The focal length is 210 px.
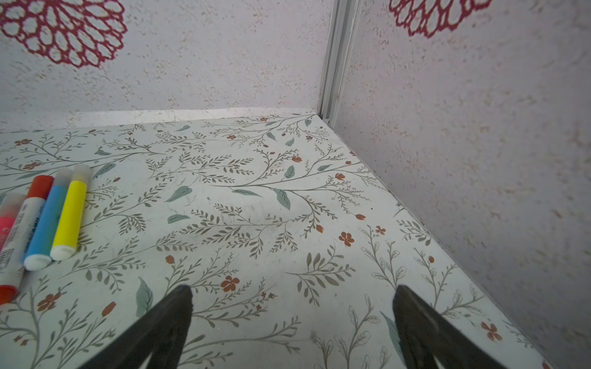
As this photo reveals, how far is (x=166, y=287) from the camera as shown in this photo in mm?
179

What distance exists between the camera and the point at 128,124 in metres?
0.388

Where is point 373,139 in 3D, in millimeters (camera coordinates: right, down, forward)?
(155, -73, 401)

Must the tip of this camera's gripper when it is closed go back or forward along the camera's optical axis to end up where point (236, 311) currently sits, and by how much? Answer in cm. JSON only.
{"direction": "forward", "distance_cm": 7.5}

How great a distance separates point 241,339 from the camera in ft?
0.514

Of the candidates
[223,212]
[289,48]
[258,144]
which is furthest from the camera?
[289,48]

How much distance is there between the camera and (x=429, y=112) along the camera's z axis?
28.9 cm

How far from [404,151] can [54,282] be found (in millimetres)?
432

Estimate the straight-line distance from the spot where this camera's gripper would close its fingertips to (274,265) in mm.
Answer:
112

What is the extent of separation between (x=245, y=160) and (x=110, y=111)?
0.971ft

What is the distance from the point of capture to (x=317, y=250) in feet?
0.715

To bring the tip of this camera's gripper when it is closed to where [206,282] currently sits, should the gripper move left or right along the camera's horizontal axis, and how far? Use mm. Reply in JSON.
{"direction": "left", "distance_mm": 77}

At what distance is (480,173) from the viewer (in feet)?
0.790

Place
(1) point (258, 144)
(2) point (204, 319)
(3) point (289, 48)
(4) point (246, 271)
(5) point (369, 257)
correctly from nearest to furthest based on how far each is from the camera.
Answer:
(2) point (204, 319) → (4) point (246, 271) → (5) point (369, 257) → (1) point (258, 144) → (3) point (289, 48)

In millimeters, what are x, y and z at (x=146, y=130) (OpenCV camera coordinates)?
(-257, -81, 361)

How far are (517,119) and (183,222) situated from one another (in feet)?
1.182

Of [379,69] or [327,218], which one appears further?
[379,69]

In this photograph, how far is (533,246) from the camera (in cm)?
20.6

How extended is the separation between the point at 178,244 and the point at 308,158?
8.46 inches

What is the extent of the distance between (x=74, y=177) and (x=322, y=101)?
18.03 inches

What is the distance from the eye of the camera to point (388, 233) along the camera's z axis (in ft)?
0.792

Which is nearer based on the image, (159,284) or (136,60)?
(159,284)

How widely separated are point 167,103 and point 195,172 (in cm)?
21.5

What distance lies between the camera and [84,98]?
1.206 feet

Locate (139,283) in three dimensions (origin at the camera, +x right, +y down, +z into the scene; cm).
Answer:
(-13.4, 8.5, 17.9)

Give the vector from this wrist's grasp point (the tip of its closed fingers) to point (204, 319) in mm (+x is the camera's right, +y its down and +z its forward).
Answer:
(-70, 54, 69)

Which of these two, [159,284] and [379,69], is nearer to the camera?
[159,284]
